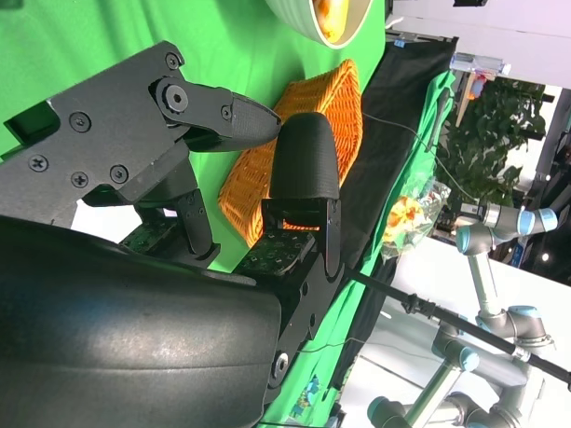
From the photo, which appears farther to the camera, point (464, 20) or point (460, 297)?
point (464, 20)

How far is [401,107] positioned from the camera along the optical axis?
113.9cm

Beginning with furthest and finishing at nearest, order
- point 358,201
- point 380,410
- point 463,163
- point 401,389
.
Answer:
1. point 463,163
2. point 401,389
3. point 380,410
4. point 358,201

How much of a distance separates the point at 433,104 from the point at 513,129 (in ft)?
12.774

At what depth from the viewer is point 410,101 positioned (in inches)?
44.92

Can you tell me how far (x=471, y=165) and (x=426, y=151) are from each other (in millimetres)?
3602

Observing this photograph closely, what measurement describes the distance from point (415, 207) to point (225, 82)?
0.793 m

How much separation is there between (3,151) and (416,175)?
105.2 centimetres

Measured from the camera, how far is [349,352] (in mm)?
1227

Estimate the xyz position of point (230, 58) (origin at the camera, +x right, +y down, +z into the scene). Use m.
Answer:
(-0.060, -0.170, 0.396)

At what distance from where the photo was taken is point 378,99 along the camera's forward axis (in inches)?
46.46

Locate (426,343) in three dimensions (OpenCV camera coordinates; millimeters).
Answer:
(624, 575, 1588)

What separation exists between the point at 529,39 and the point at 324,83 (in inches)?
112.61

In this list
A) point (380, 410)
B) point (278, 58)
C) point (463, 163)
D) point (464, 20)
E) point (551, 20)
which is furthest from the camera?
point (463, 163)

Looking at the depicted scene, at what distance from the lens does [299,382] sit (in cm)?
86.6

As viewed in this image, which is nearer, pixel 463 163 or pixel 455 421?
pixel 455 421

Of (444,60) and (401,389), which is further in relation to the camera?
(401,389)

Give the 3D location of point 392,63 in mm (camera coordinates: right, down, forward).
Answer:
(357, -500, 1201)

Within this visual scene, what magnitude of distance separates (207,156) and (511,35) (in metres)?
3.017

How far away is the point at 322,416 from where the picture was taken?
1280 millimetres

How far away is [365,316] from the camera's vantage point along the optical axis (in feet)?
4.138

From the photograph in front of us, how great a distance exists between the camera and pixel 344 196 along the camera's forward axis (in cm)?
106.7

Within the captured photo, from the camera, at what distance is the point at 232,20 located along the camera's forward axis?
0.378 meters
